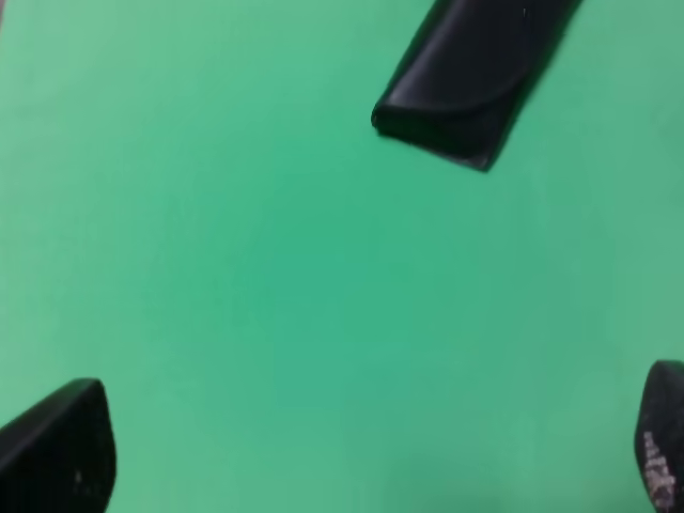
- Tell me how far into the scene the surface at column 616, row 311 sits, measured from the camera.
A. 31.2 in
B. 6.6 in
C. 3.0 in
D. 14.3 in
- D.
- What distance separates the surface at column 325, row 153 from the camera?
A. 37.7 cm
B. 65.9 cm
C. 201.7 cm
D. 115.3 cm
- A.
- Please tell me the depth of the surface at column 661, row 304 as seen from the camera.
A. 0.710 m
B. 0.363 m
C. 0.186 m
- B.
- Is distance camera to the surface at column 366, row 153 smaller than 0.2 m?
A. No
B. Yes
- A.
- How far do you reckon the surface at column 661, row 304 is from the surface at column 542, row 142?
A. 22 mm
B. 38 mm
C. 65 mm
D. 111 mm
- D.
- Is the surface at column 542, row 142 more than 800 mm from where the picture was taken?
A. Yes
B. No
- B.
